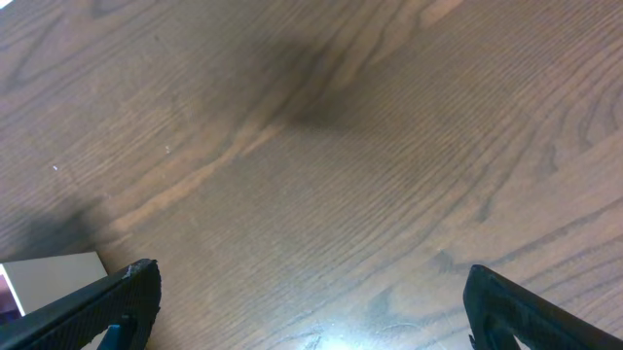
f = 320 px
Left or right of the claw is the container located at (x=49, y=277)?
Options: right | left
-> left
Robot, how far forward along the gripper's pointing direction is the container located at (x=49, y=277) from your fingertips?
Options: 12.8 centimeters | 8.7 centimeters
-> 12.8 centimeters
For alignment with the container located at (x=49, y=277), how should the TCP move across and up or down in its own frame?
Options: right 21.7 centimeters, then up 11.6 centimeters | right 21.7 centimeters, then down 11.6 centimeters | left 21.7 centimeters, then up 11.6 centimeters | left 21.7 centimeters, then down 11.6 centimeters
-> left 21.7 centimeters, then down 11.6 centimeters
